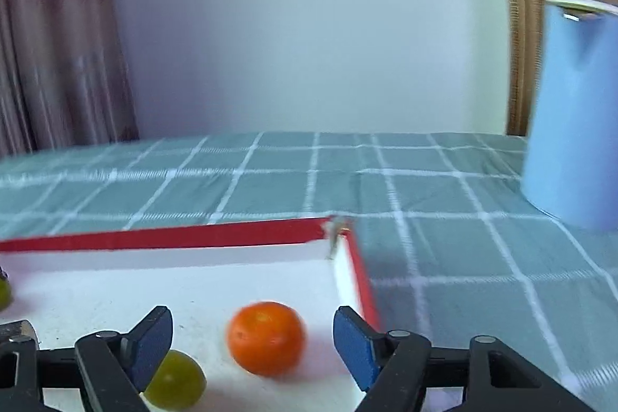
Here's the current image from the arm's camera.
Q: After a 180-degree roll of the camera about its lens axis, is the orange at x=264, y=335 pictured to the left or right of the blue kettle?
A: Right.
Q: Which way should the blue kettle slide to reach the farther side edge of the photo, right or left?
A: Left.
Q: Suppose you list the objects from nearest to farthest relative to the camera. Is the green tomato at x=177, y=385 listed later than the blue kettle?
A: No.
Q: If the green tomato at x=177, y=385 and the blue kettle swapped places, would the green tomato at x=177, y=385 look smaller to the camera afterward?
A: Yes.
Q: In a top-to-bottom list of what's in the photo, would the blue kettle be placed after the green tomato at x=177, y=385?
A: No.
